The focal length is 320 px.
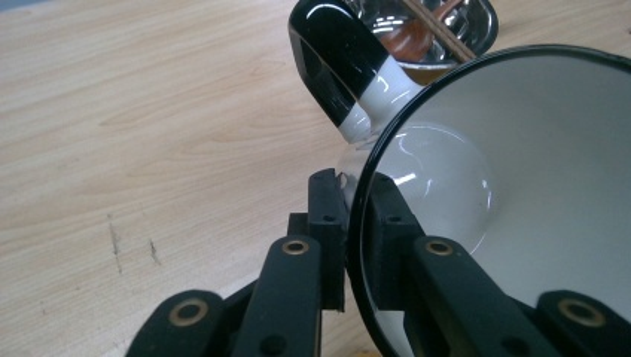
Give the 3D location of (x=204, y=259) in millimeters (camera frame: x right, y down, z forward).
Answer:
(-70, 51, 201)

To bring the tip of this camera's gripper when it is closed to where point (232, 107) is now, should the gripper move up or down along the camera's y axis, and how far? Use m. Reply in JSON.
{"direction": "up", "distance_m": 0.065}

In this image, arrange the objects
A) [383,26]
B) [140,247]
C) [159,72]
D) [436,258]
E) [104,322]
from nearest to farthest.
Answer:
1. [436,258]
2. [104,322]
3. [140,247]
4. [159,72]
5. [383,26]

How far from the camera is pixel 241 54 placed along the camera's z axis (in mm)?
292

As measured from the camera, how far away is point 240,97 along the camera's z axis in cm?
26.6

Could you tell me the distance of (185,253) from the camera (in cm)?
20.2

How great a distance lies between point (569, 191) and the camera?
11.9cm

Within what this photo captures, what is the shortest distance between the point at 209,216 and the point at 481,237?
0.16 m

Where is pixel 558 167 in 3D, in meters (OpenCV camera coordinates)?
(0.090, -0.004, 0.119)

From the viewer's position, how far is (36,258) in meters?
0.20

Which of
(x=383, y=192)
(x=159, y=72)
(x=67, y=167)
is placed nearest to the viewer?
(x=383, y=192)

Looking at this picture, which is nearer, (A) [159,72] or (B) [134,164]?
(B) [134,164]

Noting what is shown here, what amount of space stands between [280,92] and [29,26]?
0.823 feet

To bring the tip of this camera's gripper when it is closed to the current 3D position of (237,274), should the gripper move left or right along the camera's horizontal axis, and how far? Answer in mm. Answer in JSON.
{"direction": "left", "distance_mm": 58}

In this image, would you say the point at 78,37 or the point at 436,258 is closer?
the point at 436,258

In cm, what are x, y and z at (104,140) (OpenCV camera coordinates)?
(-15.9, -2.9, 24.1)

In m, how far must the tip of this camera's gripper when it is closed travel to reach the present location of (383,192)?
0.02

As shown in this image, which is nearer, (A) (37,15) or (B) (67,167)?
(B) (67,167)

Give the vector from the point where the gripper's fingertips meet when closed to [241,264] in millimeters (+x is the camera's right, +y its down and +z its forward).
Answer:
(-56, 46, 87)

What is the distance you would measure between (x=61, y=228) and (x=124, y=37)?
187mm

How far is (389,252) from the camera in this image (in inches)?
3.07

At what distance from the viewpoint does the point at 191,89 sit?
0.881 ft

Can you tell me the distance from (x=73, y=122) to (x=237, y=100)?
0.13m

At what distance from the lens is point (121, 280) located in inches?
7.61

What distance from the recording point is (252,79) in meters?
0.28

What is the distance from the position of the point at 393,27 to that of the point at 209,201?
22.6cm

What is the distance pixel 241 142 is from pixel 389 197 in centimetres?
17.6
